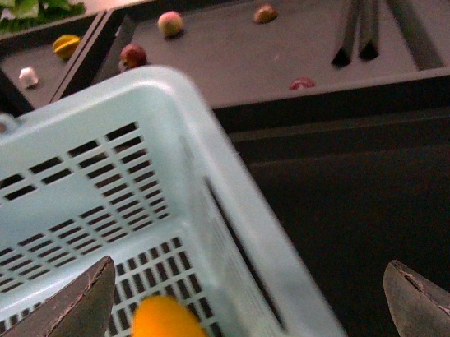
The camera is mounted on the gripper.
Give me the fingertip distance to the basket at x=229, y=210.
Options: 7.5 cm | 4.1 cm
7.5 cm
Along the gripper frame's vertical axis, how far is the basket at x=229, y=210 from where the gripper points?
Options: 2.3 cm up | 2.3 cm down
2.3 cm down
